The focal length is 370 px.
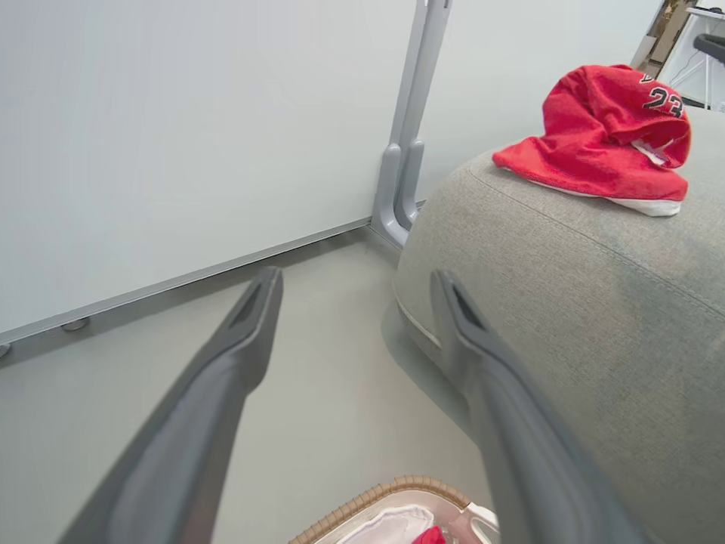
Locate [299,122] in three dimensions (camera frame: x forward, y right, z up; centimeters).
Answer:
(53.6, -9.4, 22.5)

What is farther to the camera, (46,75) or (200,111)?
(200,111)

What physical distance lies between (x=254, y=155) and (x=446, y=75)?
409 mm

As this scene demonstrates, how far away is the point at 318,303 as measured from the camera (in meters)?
0.672

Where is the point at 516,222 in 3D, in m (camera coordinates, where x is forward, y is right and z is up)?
(0.384, 0.161, 0.052)

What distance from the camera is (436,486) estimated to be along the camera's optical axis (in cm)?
32.4

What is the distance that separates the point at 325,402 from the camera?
52.9 centimetres

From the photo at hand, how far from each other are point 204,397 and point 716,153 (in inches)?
28.62

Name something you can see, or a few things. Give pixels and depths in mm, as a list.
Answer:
- white wall panel (90, 151): 383 mm
- grey metal post (402, 151): 721 mm

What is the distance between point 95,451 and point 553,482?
1.782 ft

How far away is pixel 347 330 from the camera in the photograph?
0.637 metres

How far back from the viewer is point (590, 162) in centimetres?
35.8

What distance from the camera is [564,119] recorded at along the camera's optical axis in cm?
39.8

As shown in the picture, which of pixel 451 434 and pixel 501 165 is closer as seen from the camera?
pixel 501 165

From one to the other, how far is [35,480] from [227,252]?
1.221ft

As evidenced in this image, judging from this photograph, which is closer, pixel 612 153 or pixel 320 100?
pixel 612 153

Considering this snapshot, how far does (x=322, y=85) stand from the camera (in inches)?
20.62

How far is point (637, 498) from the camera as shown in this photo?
356 millimetres
